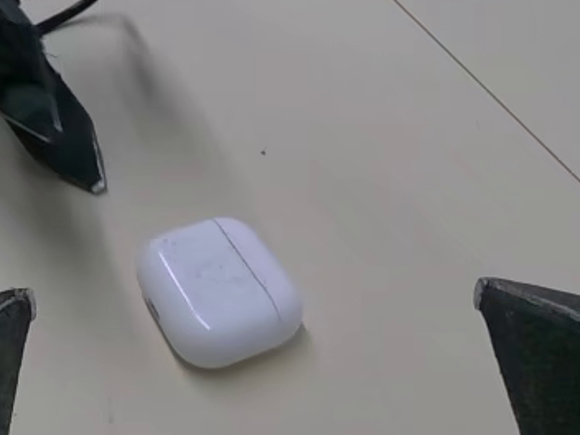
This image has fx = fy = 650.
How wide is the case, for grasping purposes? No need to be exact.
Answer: approx. 47mm
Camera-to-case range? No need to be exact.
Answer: approx. 216mm
